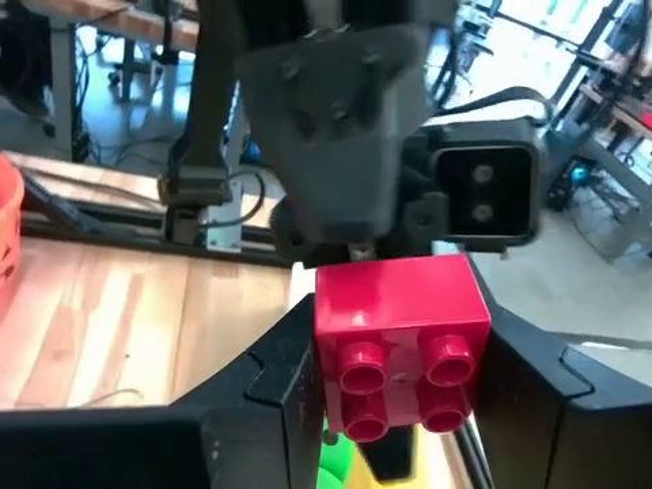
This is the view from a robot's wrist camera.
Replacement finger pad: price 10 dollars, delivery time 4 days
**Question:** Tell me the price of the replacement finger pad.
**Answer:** The replacement finger pad costs 10 dollars.

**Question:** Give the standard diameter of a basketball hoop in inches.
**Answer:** 18 inches

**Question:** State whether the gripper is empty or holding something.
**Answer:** Holding something

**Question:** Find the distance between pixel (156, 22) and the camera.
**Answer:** 54.9 inches

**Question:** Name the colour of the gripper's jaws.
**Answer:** The gripper's jaws are black.

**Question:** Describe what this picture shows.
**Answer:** A black gripper holds a red toy block with round studs above a light wooden work surface, with cables and other workshop equipment in the background.

